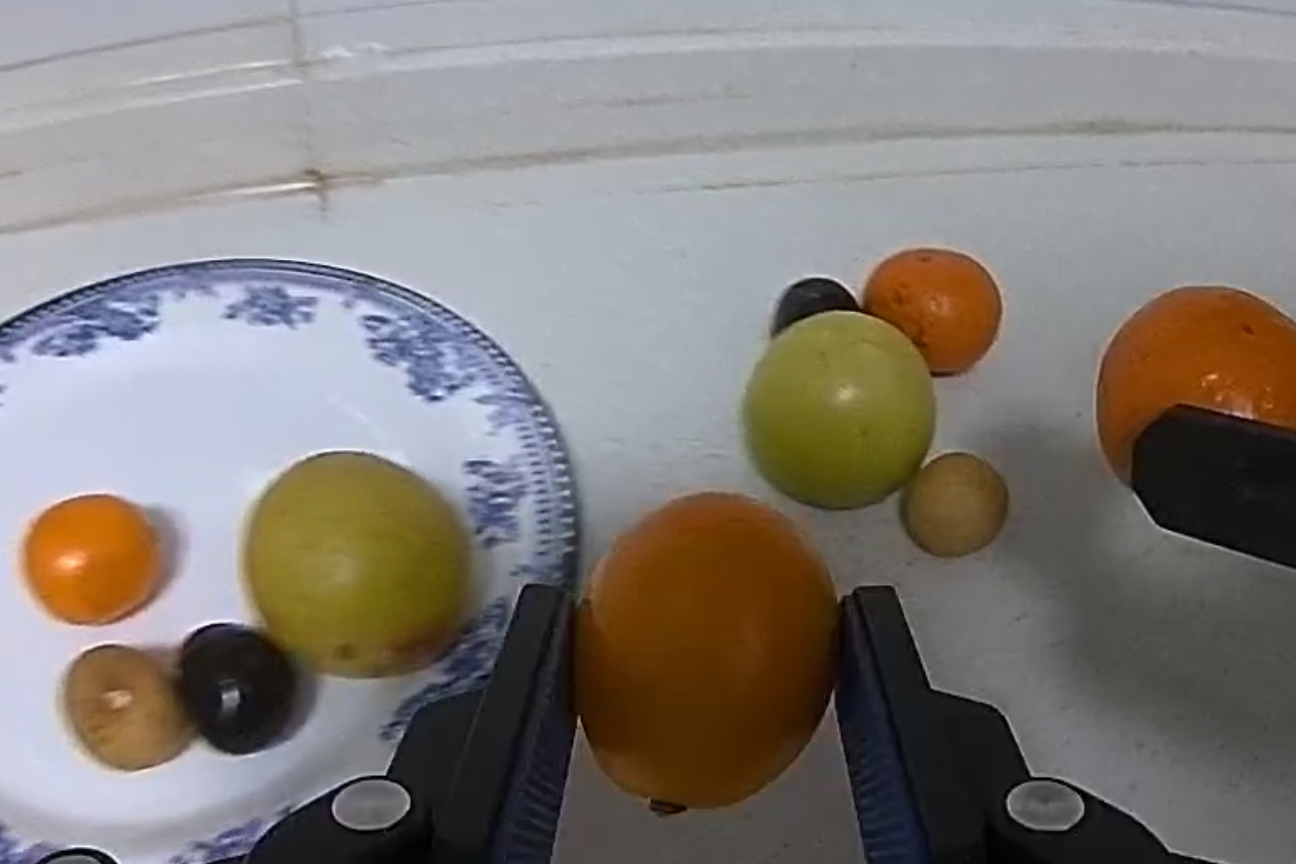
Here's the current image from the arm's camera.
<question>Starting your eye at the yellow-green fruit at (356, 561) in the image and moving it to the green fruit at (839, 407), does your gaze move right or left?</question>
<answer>right</answer>
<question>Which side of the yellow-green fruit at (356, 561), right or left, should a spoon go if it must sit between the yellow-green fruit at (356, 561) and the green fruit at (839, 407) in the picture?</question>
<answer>right</answer>
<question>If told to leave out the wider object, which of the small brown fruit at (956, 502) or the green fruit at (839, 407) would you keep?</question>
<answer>the small brown fruit</answer>
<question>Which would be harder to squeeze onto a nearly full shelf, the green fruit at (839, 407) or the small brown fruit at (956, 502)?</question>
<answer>the green fruit</answer>
